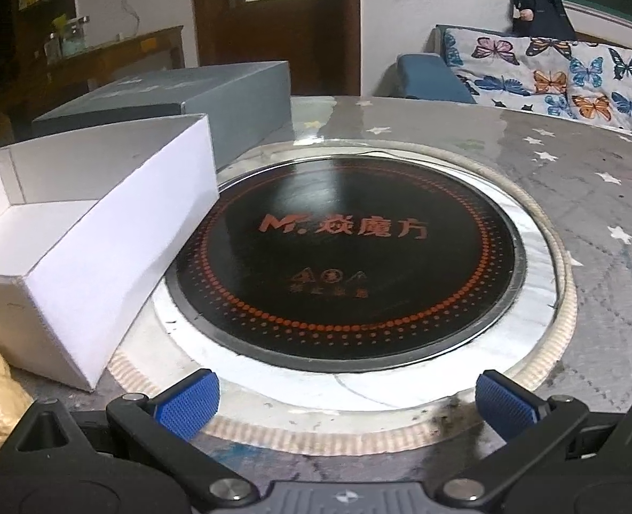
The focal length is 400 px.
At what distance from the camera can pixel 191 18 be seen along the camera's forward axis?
1.767m

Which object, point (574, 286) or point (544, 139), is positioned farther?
point (544, 139)

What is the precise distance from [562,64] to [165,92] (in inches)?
70.00

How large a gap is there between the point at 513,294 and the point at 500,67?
166.8 centimetres

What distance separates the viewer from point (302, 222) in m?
0.267

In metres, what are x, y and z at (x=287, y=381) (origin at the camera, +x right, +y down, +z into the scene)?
(-0.012, 0.053, 0.164)

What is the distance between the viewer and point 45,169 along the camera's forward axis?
302 mm

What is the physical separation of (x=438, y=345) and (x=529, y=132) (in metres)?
0.351

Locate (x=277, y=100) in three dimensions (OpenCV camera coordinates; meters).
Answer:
(-0.043, -0.170, 0.408)

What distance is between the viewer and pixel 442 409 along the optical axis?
0.144m

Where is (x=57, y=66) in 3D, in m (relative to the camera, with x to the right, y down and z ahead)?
(-1.058, -0.777, 1.220)

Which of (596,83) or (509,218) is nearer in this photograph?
(509,218)

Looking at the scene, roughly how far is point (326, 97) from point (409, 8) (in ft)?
5.060

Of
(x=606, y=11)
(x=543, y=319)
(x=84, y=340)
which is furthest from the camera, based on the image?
(x=606, y=11)

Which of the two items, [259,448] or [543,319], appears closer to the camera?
[259,448]

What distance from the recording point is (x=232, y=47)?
203.9 centimetres

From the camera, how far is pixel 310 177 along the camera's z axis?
12.70 inches

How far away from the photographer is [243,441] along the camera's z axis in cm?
13.9

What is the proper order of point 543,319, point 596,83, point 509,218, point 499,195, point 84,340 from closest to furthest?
1. point 84,340
2. point 543,319
3. point 509,218
4. point 499,195
5. point 596,83

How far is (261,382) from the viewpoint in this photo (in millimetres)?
164

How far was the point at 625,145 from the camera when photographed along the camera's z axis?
394mm

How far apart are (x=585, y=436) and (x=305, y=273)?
0.172 metres
